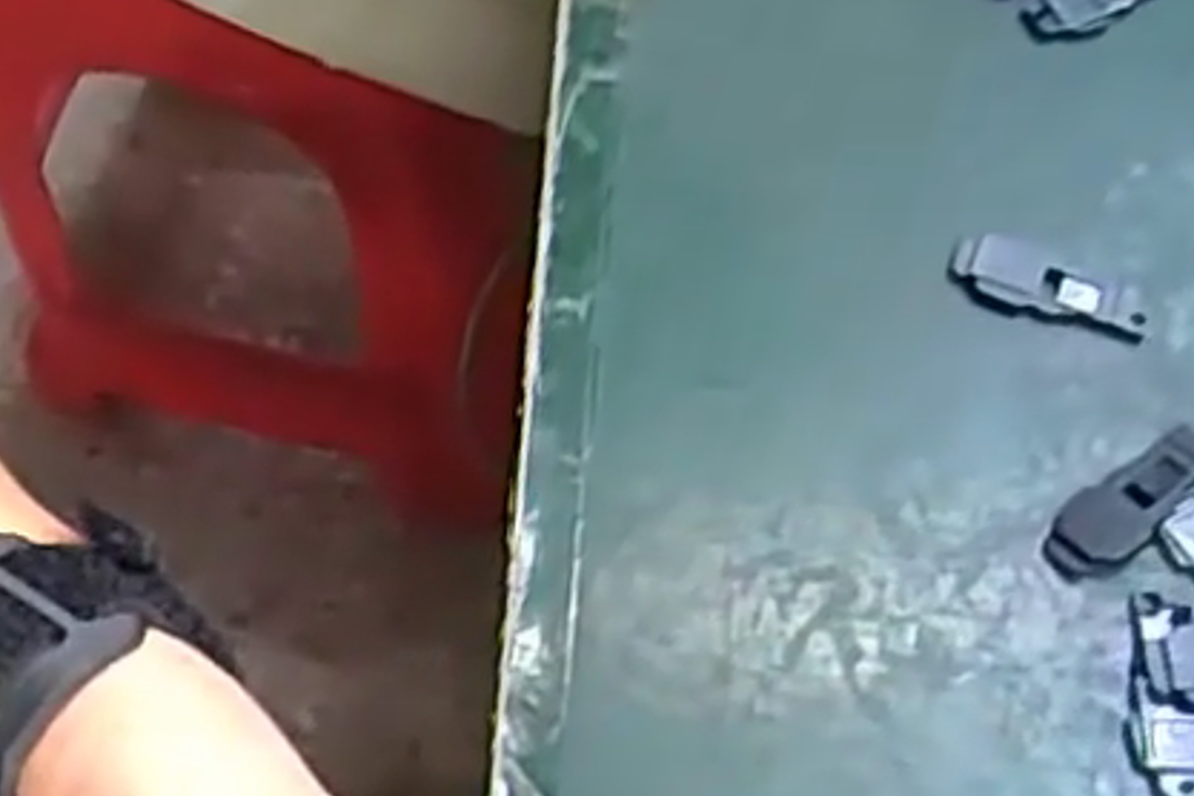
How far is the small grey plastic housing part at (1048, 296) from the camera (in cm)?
35.2
